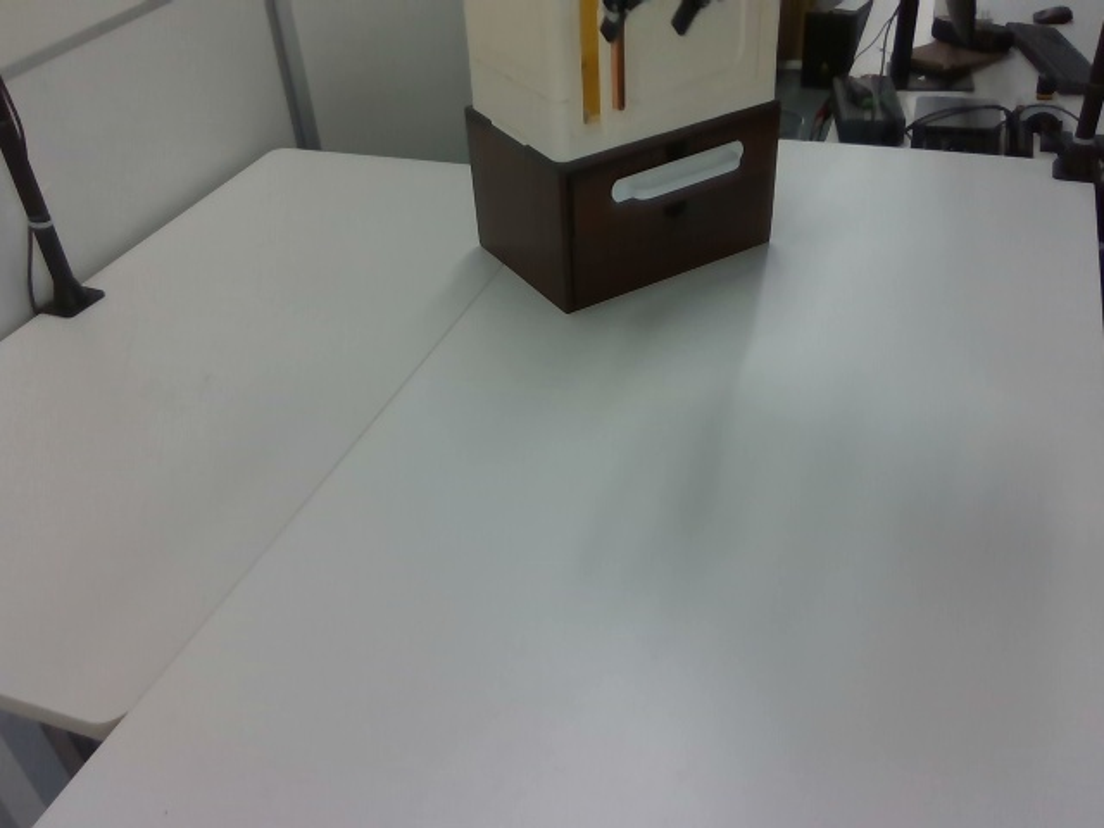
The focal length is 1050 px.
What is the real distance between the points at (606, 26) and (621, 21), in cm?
1.7
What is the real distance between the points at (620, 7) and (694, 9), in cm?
9.9
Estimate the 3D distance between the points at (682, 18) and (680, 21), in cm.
0.4
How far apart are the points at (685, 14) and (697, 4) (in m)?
0.020
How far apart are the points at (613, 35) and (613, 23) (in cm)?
1.3
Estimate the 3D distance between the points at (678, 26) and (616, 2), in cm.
12.1
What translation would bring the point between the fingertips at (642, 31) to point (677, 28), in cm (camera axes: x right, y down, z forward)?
3.8, -1.0, 1.9
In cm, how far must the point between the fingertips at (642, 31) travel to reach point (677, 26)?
4.3
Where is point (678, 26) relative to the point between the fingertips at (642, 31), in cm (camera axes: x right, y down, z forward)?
3.9, -1.1, 1.6
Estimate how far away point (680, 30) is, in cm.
109.8
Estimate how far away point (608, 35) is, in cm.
105.0
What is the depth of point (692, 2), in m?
1.074
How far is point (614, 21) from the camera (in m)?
1.035
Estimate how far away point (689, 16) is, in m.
1.082
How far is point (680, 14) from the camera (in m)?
1.092
